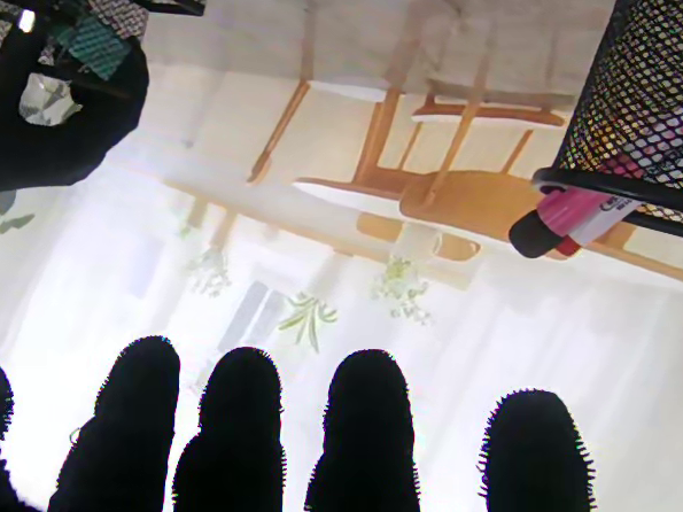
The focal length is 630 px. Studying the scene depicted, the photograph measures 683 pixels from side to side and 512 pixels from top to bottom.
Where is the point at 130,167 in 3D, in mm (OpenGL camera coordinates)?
(-326, 138, -936)

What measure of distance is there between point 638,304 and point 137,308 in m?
0.61

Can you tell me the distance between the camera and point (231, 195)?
81.2cm

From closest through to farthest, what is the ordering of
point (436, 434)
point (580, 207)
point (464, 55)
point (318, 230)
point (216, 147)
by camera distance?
point (580, 207)
point (464, 55)
point (436, 434)
point (318, 230)
point (216, 147)

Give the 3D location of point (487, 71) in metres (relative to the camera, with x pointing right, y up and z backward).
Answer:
(0.105, 0.137, -0.511)

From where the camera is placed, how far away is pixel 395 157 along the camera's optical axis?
26.41 inches

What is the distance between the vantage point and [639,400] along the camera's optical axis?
1.545 ft

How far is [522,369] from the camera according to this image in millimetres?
517

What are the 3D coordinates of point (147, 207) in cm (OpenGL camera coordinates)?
(-28.5, 7.3, -89.4)

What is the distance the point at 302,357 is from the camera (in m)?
0.64

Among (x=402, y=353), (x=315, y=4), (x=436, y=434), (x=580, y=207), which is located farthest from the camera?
(x=402, y=353)

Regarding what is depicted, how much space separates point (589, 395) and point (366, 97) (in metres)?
0.39

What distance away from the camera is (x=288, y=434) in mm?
610

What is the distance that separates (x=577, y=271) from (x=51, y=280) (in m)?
0.79

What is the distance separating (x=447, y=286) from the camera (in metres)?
0.58

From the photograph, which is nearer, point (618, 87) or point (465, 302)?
point (618, 87)

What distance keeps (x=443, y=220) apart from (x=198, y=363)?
33.6cm

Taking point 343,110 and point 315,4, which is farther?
point 343,110

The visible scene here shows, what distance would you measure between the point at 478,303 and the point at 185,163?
1.615 feet

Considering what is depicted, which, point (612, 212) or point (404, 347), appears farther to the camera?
point (404, 347)

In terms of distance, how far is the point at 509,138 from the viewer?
602 mm

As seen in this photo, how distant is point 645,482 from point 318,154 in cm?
45.8

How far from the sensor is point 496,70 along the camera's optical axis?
1.656ft
